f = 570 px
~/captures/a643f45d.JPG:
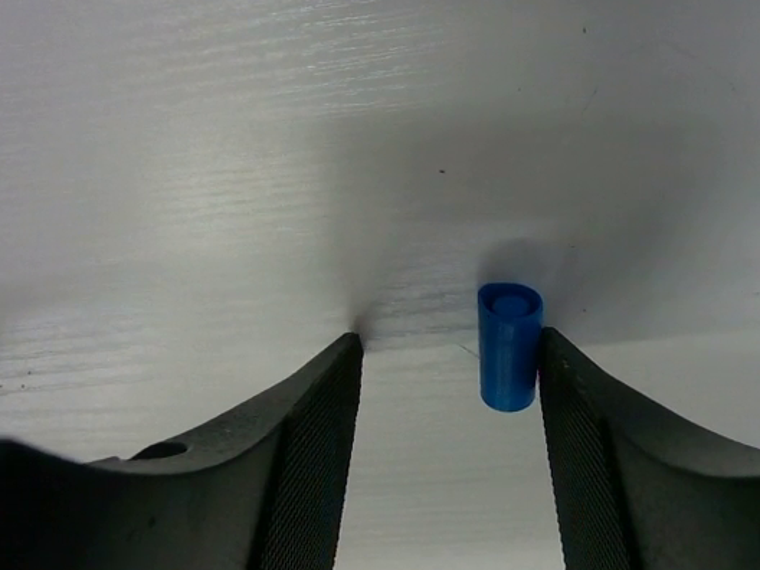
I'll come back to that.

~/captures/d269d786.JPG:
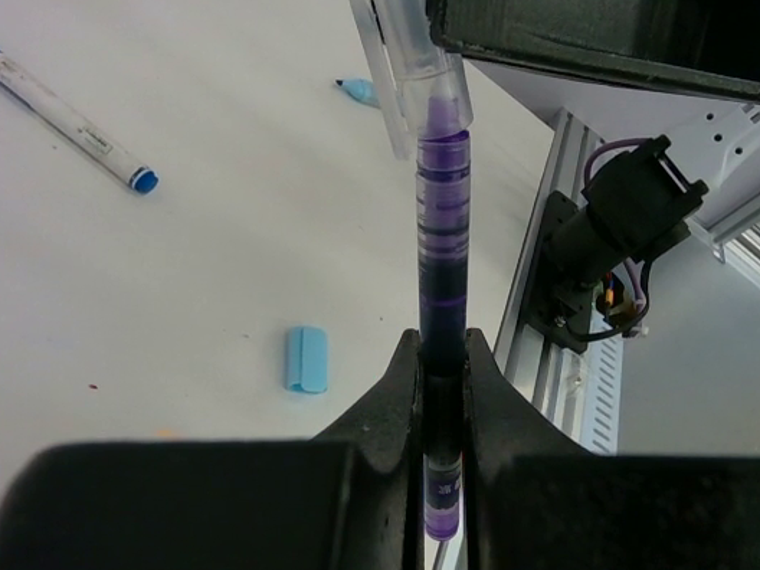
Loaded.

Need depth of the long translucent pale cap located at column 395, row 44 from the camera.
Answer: It's 0.09 meters away.
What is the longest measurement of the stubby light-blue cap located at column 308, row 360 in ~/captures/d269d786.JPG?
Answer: 0.04 meters.
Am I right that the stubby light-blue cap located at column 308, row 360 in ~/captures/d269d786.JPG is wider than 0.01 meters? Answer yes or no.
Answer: Yes.
